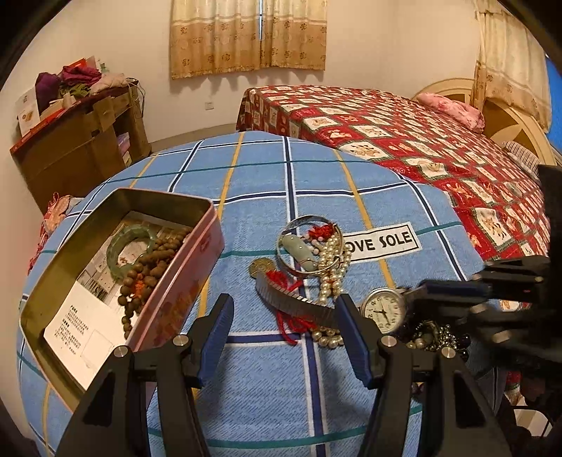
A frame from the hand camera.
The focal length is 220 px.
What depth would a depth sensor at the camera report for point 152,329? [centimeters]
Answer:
Approximately 10.8 cm.
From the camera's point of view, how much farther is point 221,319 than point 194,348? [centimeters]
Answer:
Approximately 2.4 cm.
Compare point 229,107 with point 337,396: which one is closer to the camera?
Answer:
Point 337,396.
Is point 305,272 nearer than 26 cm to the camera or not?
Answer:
Yep.
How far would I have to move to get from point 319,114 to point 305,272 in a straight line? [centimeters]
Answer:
Approximately 55.6 cm.
